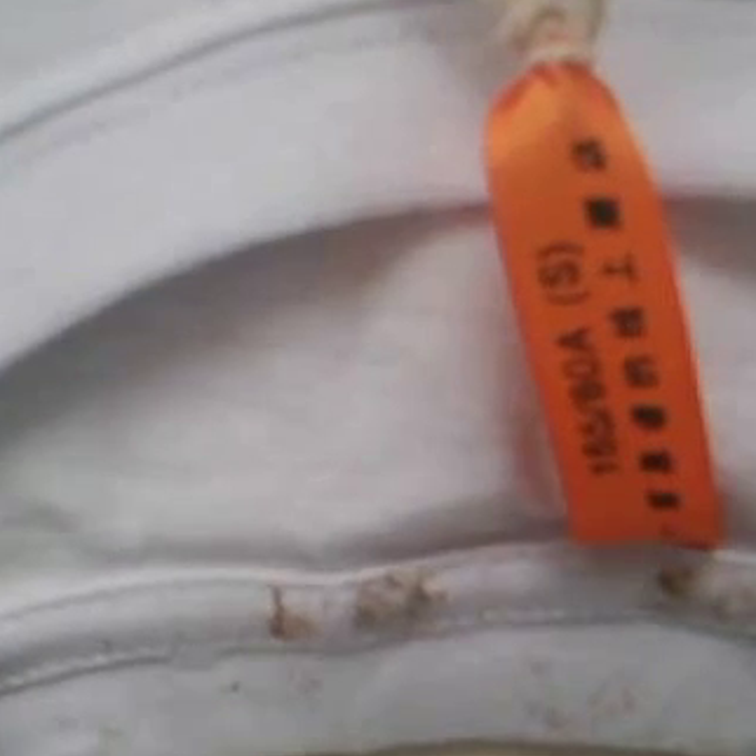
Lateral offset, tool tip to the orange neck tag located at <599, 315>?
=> 15 millimetres to the right or so.
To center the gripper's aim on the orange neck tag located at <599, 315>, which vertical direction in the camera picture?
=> It has to go up to point at the orange neck tag located at <599, 315>.
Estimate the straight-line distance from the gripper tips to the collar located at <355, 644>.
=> The collar located at <355, 644> is 12 millimetres away.
